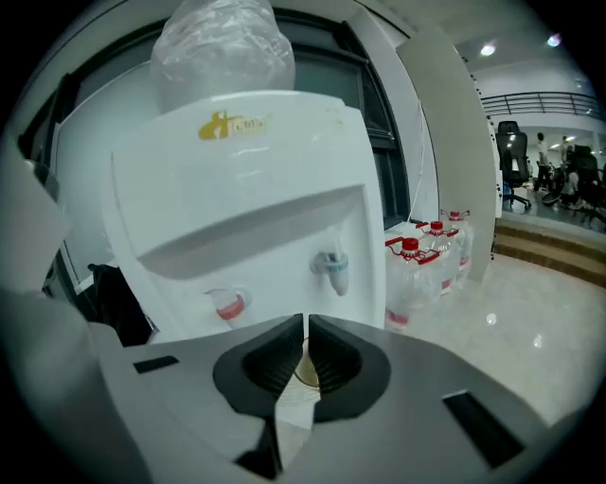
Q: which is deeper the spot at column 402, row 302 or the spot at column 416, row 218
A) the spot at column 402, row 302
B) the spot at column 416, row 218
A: B)
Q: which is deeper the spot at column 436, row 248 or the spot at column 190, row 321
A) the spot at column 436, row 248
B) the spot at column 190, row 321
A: A)
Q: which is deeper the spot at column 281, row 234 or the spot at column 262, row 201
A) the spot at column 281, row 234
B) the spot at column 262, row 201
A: A)
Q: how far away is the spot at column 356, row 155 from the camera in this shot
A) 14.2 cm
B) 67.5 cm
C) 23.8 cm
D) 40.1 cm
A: A)
